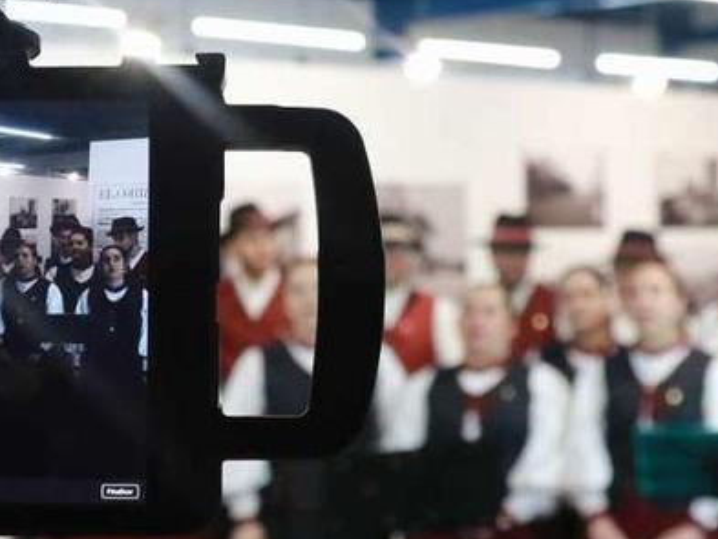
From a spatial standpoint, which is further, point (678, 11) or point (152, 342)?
point (678, 11)

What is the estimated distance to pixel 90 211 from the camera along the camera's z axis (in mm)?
1036

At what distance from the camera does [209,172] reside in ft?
3.38

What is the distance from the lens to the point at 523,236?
193 inches

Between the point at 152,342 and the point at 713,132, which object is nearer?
the point at 152,342

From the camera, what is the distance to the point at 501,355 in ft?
15.4

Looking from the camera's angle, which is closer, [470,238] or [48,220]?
[48,220]

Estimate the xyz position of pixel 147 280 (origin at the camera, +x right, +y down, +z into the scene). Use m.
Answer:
(-0.13, 0.01, 1.03)

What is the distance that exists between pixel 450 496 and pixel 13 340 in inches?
146

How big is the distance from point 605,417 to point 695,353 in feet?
0.96

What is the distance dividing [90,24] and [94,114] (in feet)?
15.7

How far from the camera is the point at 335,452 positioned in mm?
1041

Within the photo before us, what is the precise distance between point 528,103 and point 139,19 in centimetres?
155

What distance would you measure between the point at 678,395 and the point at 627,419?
15 centimetres

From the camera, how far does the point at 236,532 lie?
4.71 m

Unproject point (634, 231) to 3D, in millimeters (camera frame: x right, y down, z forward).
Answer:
(784, -108, 4935)

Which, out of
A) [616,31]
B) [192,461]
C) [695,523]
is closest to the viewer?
[192,461]

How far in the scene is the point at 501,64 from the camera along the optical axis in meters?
5.83

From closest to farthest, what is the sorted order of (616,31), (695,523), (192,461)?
(192,461), (695,523), (616,31)

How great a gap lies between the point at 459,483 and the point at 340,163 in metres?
3.71

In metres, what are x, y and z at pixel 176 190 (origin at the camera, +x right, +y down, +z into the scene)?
(-0.11, -0.05, 1.03)

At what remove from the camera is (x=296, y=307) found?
462 centimetres

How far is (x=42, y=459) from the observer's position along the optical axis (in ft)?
3.36
